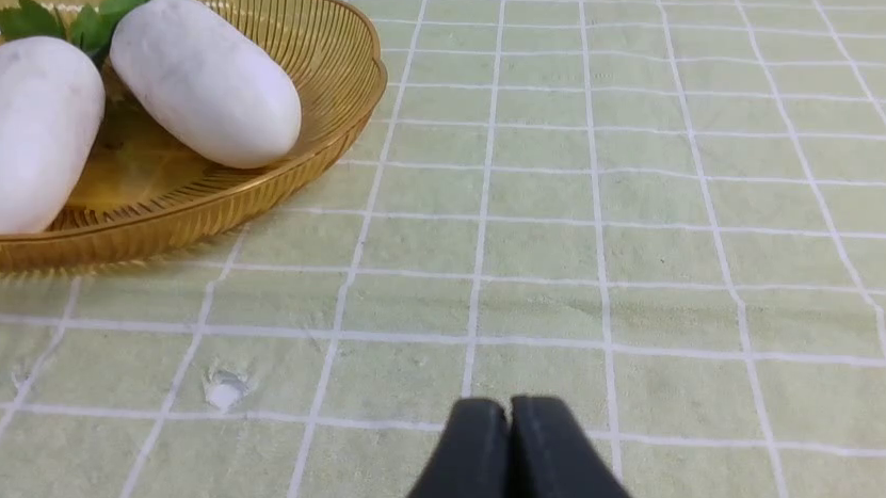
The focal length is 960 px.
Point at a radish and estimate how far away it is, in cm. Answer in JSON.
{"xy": [213, 87], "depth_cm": 40.1}
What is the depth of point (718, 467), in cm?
29.5
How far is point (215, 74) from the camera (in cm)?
40.3
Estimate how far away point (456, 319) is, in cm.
34.8
